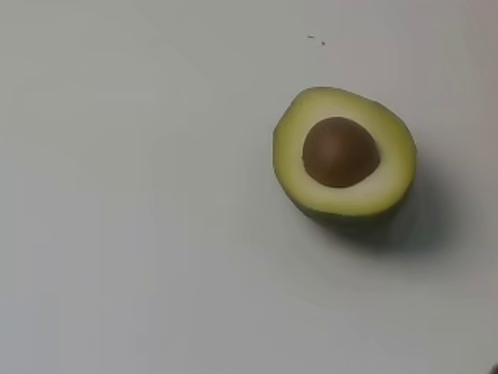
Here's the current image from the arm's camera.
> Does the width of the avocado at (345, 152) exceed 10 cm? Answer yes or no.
no
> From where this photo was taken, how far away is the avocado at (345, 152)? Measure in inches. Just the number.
16
